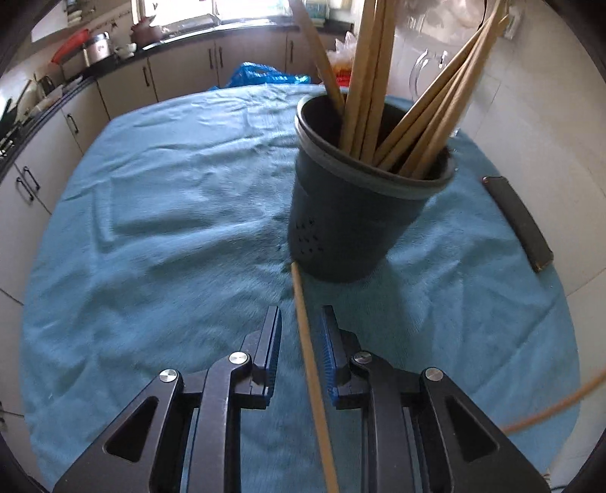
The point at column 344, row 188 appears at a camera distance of 3.6 inches.
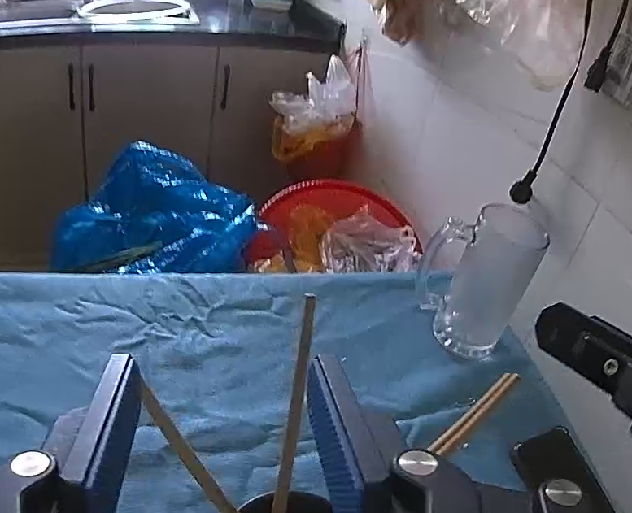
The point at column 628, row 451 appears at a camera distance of 20.5 inches.
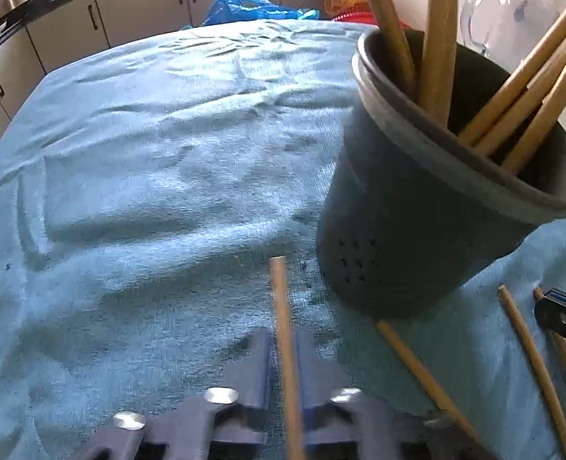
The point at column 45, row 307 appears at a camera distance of 5.0 inches.
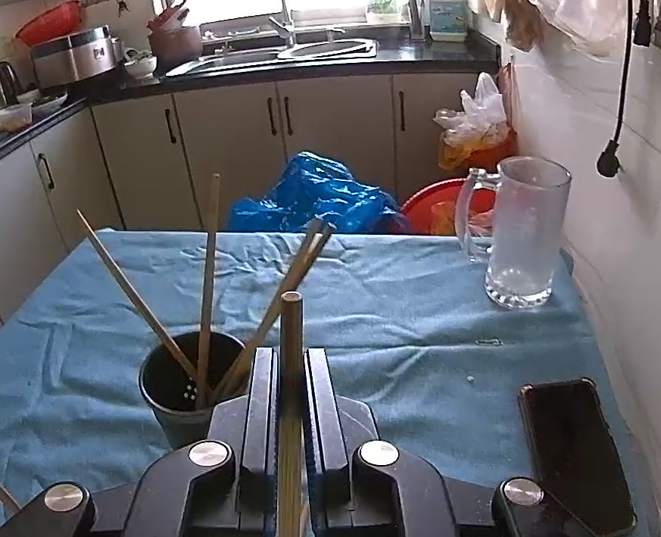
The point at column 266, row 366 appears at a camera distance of 4.5 inches.
